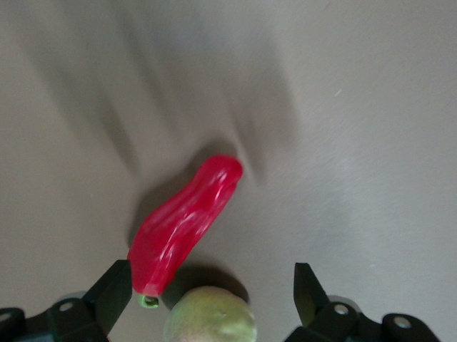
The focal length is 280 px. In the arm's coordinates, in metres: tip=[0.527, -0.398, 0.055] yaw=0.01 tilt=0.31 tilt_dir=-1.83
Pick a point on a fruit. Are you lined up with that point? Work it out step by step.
Fruit: at (210, 315)
Going straight down, the gripper lands at: (224, 222)
Error right in the picture ≈ -0.010 m
Error up in the picture ≈ -0.065 m
Picture right, in the arm's axes = (cos(yaw), sin(yaw)) = (cos(0.01), sin(0.01)) = (1.000, 0.010)
Picture up, in the arm's axes = (-sin(yaw), cos(yaw)) = (-0.010, 1.000)
Move = error right · picture right + error up · picture up = -0.010 · (1.000, 0.010) + (-0.065) · (-0.010, 1.000) = (-0.009, -0.065) m
Goal = tip + move = (0.527, -0.398) + (-0.009, -0.065) = (0.518, -0.463) m
Length of the move = √((-0.009)² + (-0.065)²) = 0.066 m
Lined up (within 0.02 m)? 0.066 ≥ 0.02, so no
